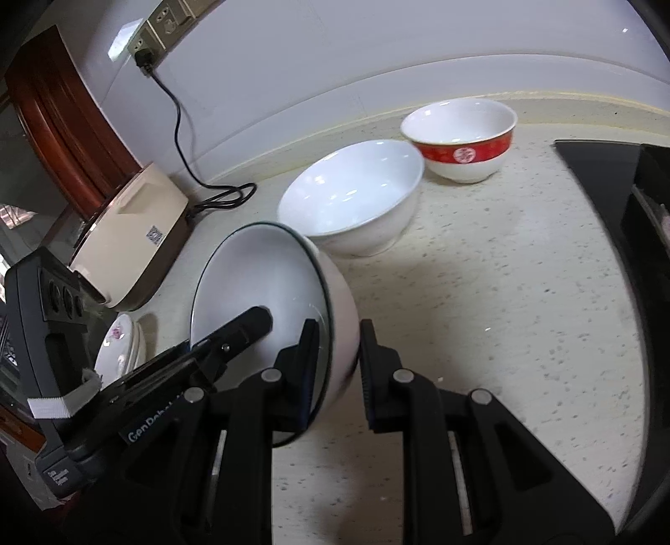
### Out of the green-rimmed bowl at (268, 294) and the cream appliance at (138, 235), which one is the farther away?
cream appliance

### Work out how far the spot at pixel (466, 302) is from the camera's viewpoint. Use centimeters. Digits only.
14.8

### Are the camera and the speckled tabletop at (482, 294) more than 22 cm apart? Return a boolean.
False

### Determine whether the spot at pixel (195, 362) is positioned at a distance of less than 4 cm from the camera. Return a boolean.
False

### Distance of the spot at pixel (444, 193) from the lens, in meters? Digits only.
0.218

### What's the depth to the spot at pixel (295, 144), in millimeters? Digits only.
365

